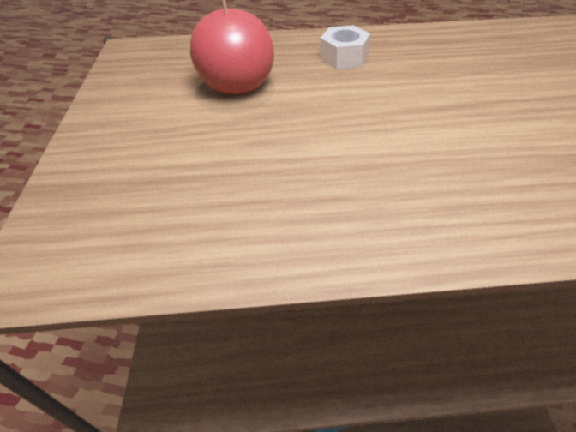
sensor-to-point (x=356, y=429) distance = 56 cm
extra depth of point (x=476, y=417) over the nut near (x=345, y=51) = 20 cm
point (x=327, y=279) depth = 22 cm
camera range to point (x=492, y=93) = 32 cm
point (x=484, y=417) camera range = 55 cm
measured depth of point (x=315, y=370) = 40 cm
point-to-point distance point (x=484, y=417)–the nut near (x=345, y=51) = 51 cm
point (x=325, y=80) camera distance = 35 cm
